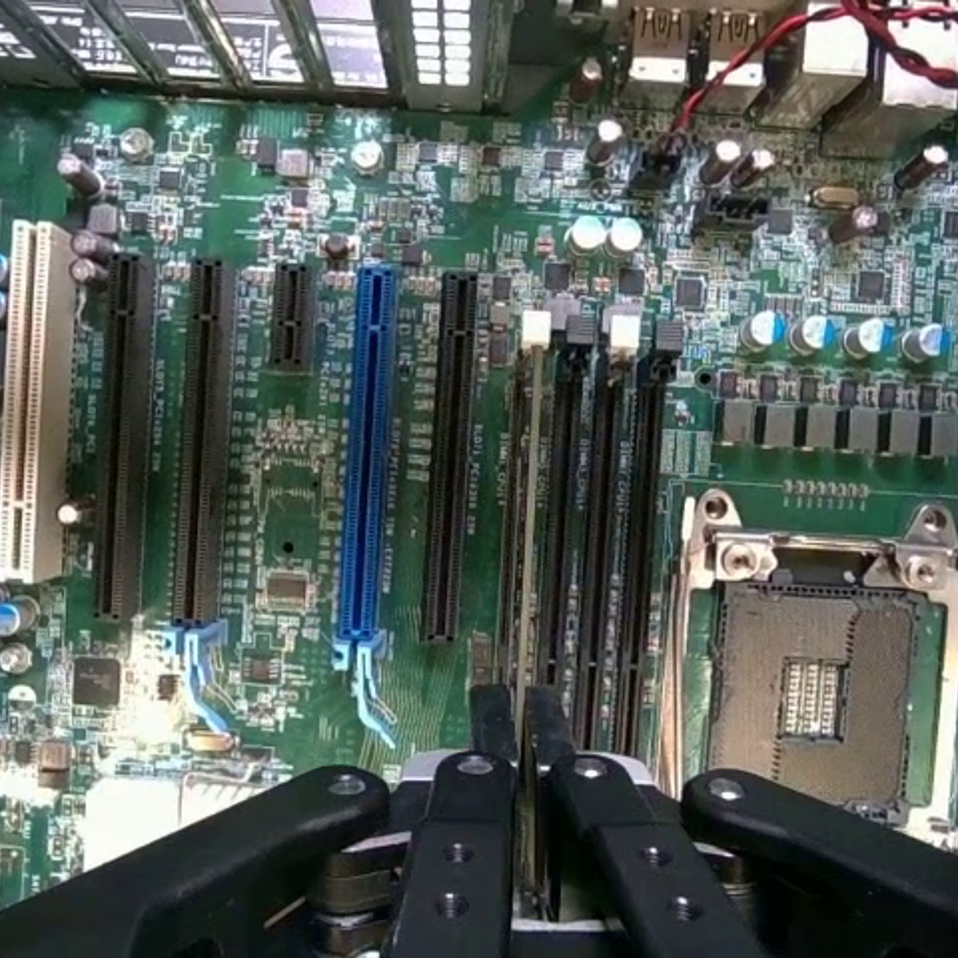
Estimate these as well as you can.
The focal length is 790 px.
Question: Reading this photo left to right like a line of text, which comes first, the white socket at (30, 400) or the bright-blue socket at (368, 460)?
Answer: The white socket

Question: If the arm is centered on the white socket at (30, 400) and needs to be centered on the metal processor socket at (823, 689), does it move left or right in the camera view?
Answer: Right

